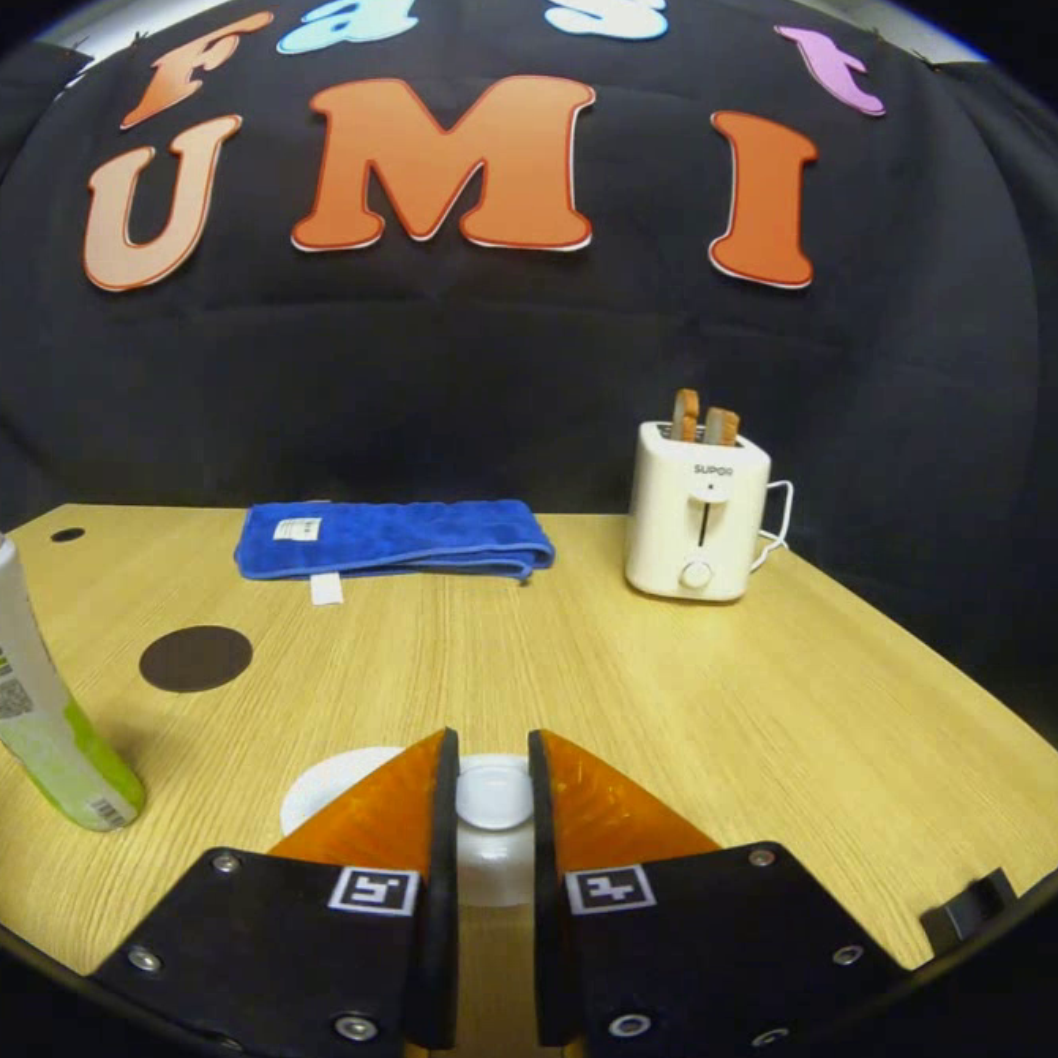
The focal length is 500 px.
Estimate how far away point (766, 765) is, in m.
0.232
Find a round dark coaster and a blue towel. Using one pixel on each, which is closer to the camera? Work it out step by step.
Round dark coaster: at (198, 656), depth ≈ 32.8 cm
Blue towel: at (477, 537), depth ≈ 54.3 cm
Depths: 32.8 < 54.3
Closer: round dark coaster
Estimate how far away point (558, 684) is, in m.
0.332
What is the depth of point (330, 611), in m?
0.422
